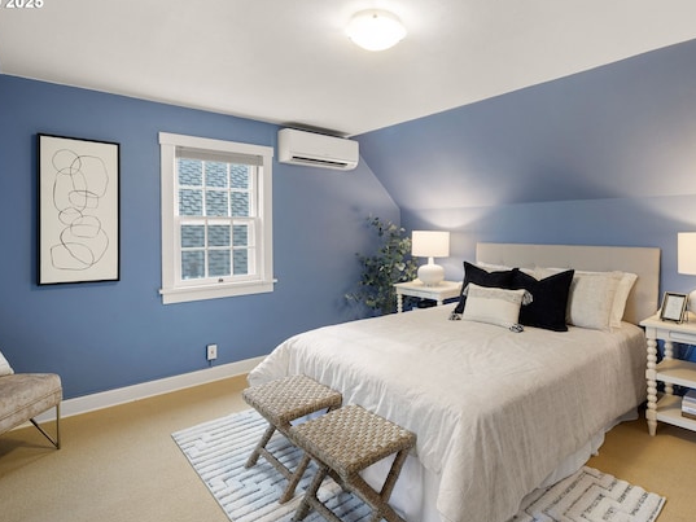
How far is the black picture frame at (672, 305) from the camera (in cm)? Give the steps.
Edge pixels: (676, 292), (671, 321)
Physical size ≈ 19.0 cm
Apparent size = √((676 − 671)² + (321 − 292)²) = 29 px
Focal length ≈ 430 px
Distance from the camera = focal length × physical size ÷ apparent size = 430 × 19.0 ÷ 29 = 281.7 cm
